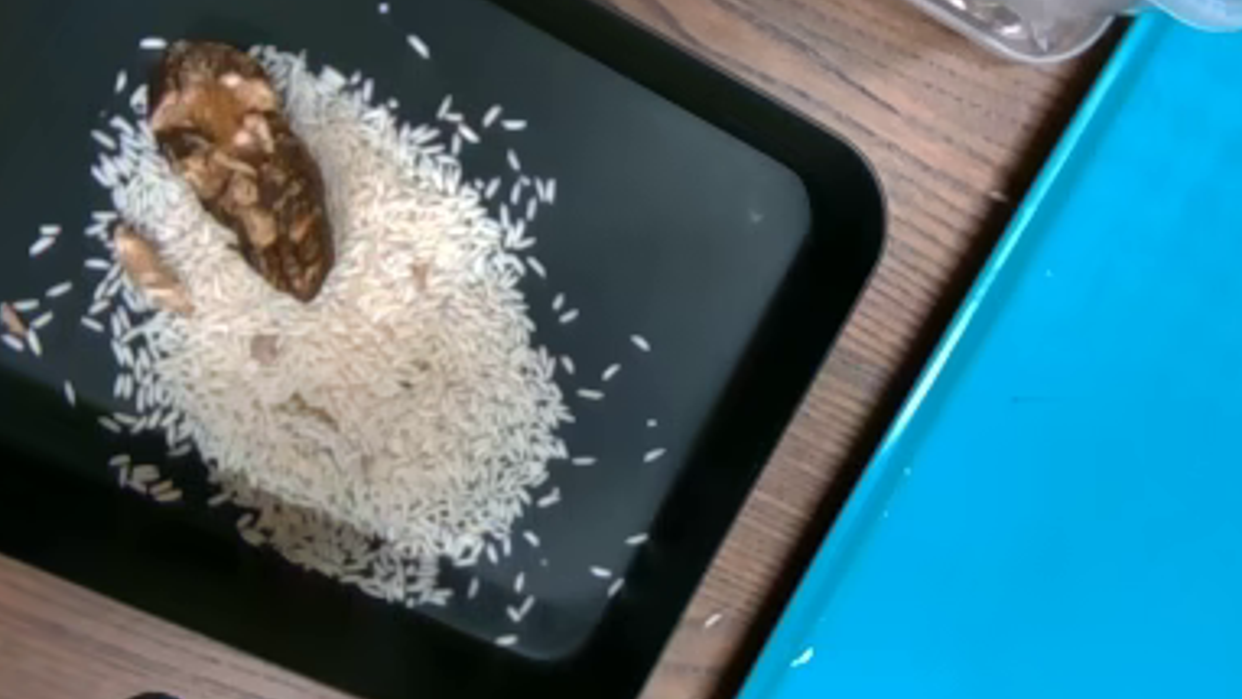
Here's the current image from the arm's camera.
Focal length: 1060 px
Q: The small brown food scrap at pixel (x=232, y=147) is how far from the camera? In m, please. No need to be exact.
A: 0.26
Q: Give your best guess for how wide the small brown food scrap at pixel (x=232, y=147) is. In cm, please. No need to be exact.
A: 3
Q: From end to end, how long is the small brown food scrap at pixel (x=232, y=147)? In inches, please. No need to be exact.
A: 3
